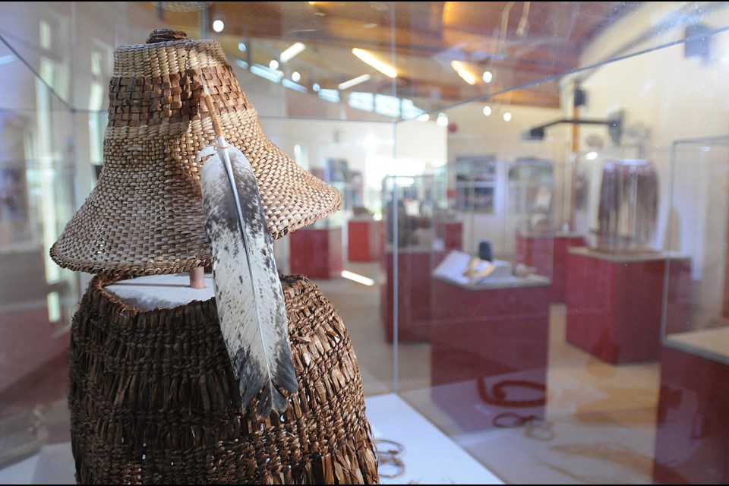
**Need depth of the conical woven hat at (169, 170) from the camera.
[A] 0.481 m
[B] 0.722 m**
B

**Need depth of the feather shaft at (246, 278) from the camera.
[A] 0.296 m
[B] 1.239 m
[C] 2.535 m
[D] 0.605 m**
D

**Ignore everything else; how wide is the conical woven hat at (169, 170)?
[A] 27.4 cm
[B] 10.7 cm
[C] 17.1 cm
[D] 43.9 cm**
A

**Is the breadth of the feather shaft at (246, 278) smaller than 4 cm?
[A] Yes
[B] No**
B

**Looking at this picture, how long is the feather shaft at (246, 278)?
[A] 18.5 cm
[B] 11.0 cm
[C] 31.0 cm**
C

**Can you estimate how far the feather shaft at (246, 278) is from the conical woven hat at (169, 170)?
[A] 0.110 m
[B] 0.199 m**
B

